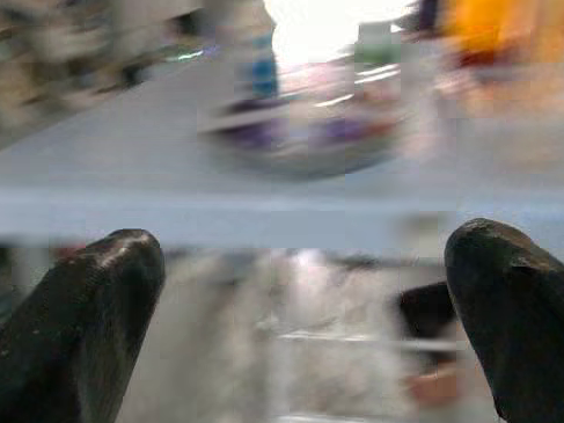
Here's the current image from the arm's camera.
Operator: How far away from the viewer does point (379, 418) sit in cm? Leave out the unit.
Robot: 94.9
Operator: What's the depth to point (251, 101) in cm? Leave out the unit.
Robot: 42.8
Operator: Give me the direct distance from point (407, 243) to point (248, 199). Answer in cm. Leave out the unit.
Robot: 10.9
Operator: Distance from point (104, 374) to point (519, 13) in cm? Leave out the unit.
Robot: 46.8
Operator: What's the depth of point (104, 374) in this frame in cm? Leave out the unit.
Robot: 7.1
Operator: Judging from the image, how far is point (26, 304) from point (251, 101) in cm? Leave out the unit.
Robot: 37.9
Operator: Would you say point (26, 304) or point (248, 199) is farther from the camera?
Robot: point (248, 199)
Operator: How far is point (519, 13) from where the picture was taken in cm? Leave out the unit.
Robot: 42.3
